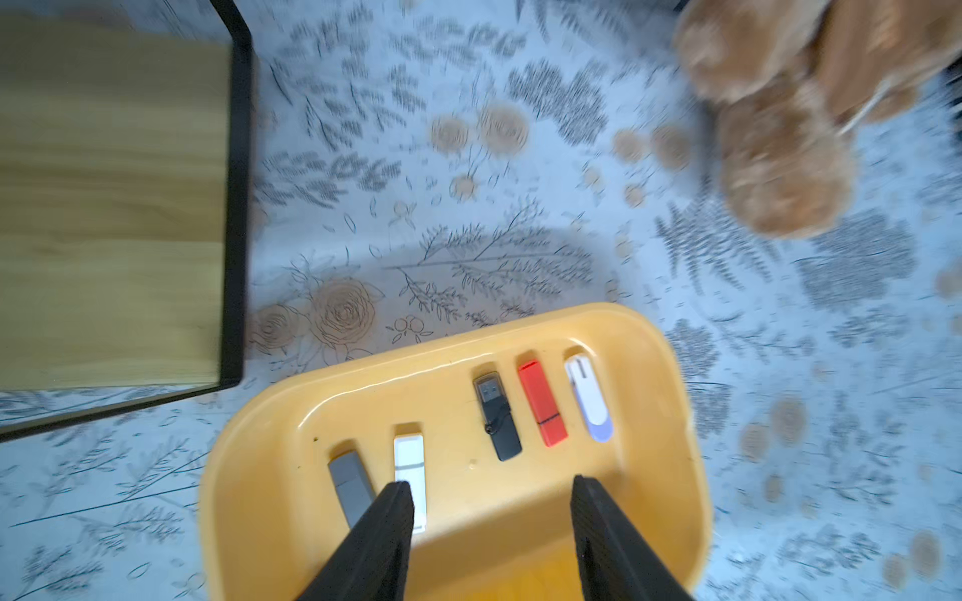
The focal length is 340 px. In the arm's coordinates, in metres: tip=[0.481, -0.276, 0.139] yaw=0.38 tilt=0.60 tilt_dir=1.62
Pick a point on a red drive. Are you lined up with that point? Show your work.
Red drive: at (532, 374)
Spot straight below the gripper: (440, 401)
Error right in the picture ≈ 0.065 m
Error up in the picture ≈ 0.015 m
Picture right, in the arm's axes = (cos(yaw), sin(yaw)) = (cos(0.38), sin(0.38)) = (0.929, 0.371)
Picture up, in the arm's axes = (-sin(yaw), cos(yaw)) = (-0.371, 0.929)
Move = error right * picture right + error up * picture up = 0.065 * (0.929, 0.371) + 0.015 * (-0.371, 0.929) = (0.055, 0.038) m
Target = tip + move = (0.481, -0.276) + (0.055, 0.038) = (0.536, -0.238) m
Length of the move = sqrt(0.055^2 + 0.038^2) = 0.067 m
Lined up (within 0.02 m)? 0.067 >= 0.02, so no
